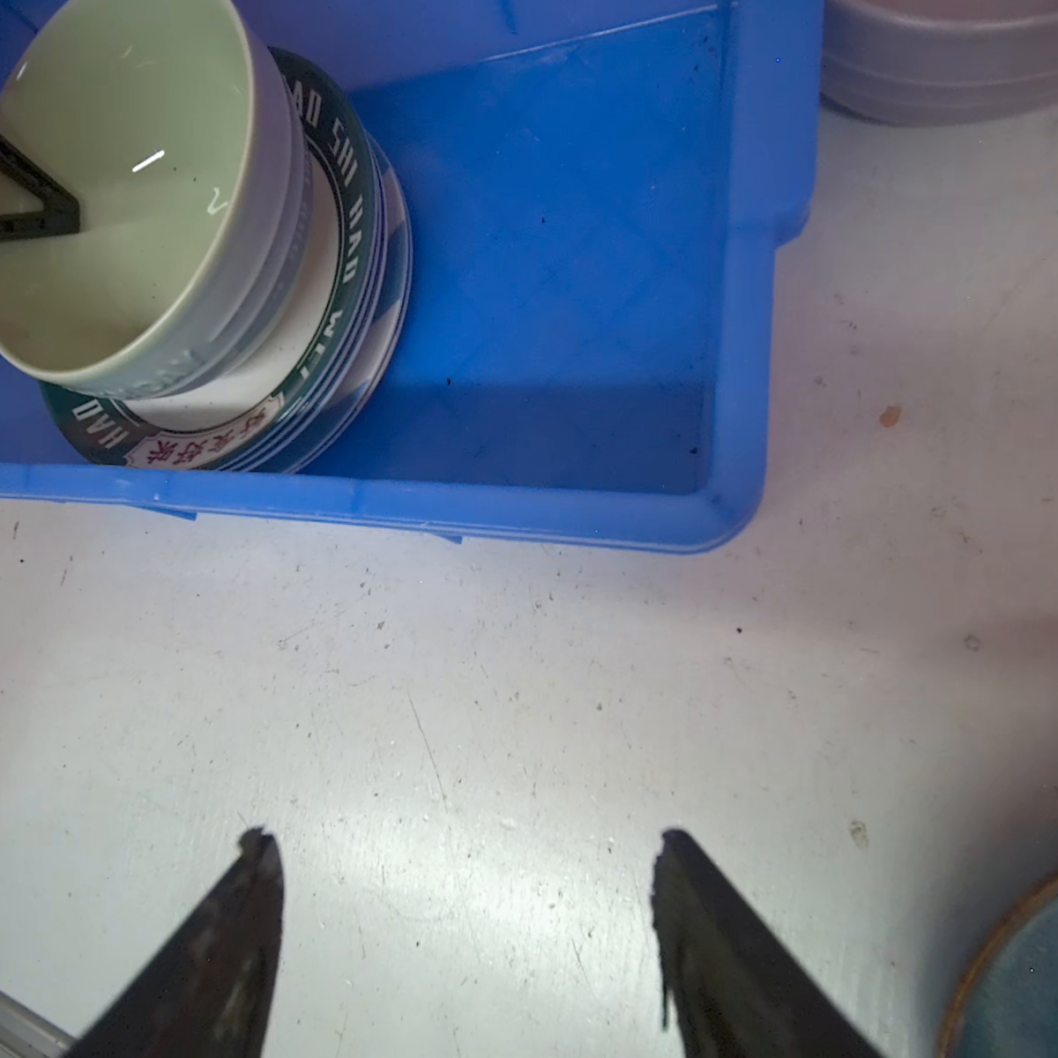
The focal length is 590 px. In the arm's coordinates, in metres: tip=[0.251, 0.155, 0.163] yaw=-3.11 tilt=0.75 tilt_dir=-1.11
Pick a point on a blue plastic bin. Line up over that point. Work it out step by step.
Blue plastic bin: at (594, 137)
Where the gripper would land: (601, 737)
Error right in the image ≈ 0.012 m
Error up in the image ≈ 0.243 m
Image right, in the arm's axes = (cos(yaw), sin(yaw)) = (cos(-3.11), sin(-3.11)) = (-1.000, -0.032)
Image up, in the arm's axes = (-sin(yaw), cos(yaw)) = (0.032, -1.000)
Move = error right × image right + error up × image up = 0.012 × (-1.000, -0.032) + 0.243 × (0.032, -1.000) = (-0.004, -0.243) m
New position = tip + move = (0.251, 0.155) + (-0.004, -0.243) = (0.247, -0.088) m
Distance to move = √((-0.004)² + (-0.243)²) = 0.243 m
Lined up before moving (within 0.02 m)? 0.243 ≥ 0.02, so no
